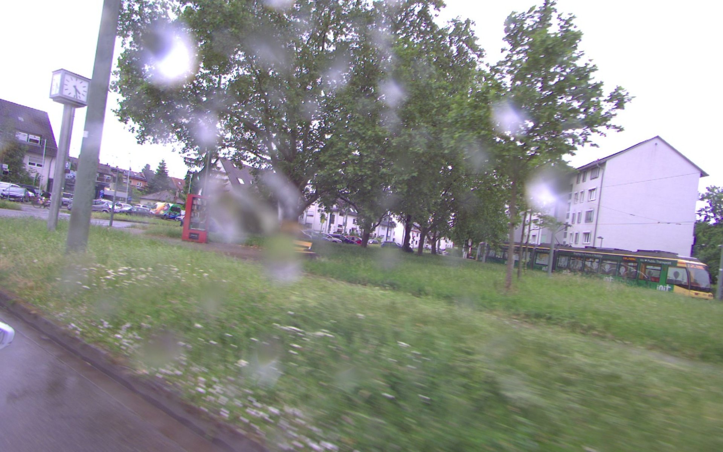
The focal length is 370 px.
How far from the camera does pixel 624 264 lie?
29548mm

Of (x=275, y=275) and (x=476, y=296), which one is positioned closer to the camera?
(x=275, y=275)

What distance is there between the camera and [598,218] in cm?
4463

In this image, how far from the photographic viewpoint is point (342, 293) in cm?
660

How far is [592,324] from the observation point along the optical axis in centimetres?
847

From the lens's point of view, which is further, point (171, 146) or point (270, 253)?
point (171, 146)

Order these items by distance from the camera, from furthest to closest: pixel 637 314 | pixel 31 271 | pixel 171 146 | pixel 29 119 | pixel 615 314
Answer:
pixel 29 119
pixel 171 146
pixel 637 314
pixel 615 314
pixel 31 271

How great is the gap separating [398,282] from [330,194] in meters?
11.2

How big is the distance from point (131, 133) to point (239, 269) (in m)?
16.7

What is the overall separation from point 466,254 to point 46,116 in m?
73.0

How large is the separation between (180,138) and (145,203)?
6828 centimetres

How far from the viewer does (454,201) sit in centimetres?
3275

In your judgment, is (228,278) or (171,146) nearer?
(228,278)

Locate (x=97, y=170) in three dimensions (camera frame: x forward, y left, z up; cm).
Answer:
(712, 508, 120)

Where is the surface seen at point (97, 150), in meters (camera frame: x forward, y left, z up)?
(7.15, 5.11, 1.59)

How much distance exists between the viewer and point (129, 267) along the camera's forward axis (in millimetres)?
6196

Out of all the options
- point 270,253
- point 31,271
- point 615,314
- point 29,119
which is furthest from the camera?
point 29,119

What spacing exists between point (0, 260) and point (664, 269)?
34311mm

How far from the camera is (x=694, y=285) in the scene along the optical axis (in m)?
26.6

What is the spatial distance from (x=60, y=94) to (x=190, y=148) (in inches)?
441

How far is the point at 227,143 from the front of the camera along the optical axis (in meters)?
26.3

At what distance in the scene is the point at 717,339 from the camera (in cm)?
750

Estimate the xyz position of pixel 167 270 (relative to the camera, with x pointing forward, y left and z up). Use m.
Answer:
(6.14, 3.24, -0.55)
